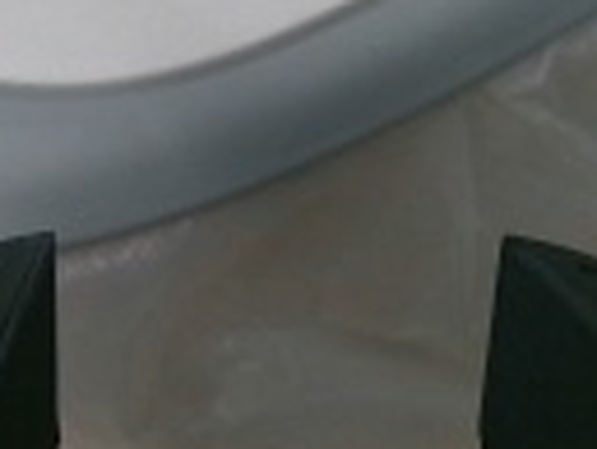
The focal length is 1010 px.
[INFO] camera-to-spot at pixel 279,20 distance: 4.9 in
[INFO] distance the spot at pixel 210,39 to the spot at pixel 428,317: 2.5 in
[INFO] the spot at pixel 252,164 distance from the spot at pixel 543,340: 1.8 in
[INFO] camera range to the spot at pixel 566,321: 3.6 in
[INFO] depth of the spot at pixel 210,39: 4.8 in
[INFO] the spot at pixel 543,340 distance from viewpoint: 3.7 in
